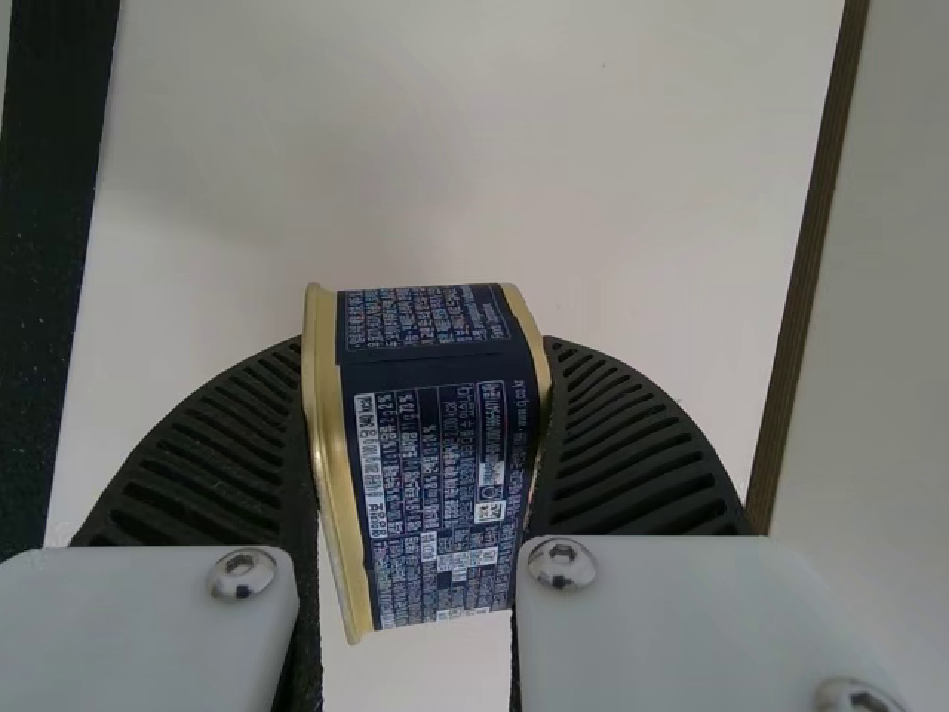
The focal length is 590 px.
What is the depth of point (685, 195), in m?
0.25
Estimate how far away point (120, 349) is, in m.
0.18
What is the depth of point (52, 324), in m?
0.17
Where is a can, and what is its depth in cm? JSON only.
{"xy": [426, 378], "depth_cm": 10.3}
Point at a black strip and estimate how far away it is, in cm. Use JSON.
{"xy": [61, 37], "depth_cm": 16.5}
